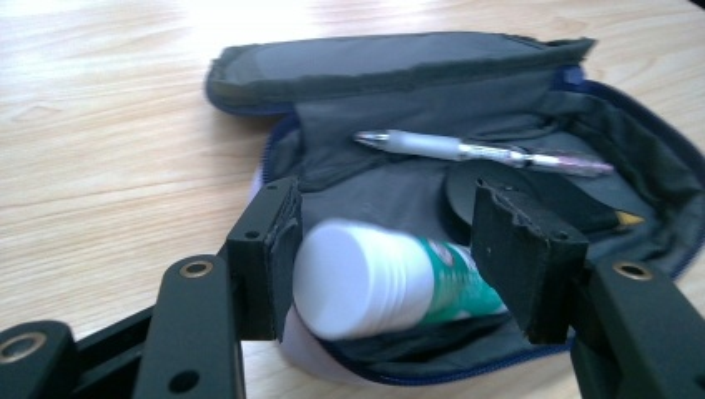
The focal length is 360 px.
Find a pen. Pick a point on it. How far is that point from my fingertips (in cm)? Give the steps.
Where the fingertips would meet: at (384, 206), depth ~ 11.2 cm
Pen: at (481, 153), depth ~ 18.8 cm
Ahead = object depth - fingertip depth = 18.8 - 11.2 = 7.6 cm
Right of the fingertips ~ 5.7 cm
Down from the fingertips ~ -2.6 cm
Distance = sqrt(ahead**2 + right**2 + down**2) = sqrt(7.6**2 + 5.7**2 + (-2.6)**2) = 9.8 cm
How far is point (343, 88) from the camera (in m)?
0.172
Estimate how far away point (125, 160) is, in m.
0.185
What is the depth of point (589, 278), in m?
0.071
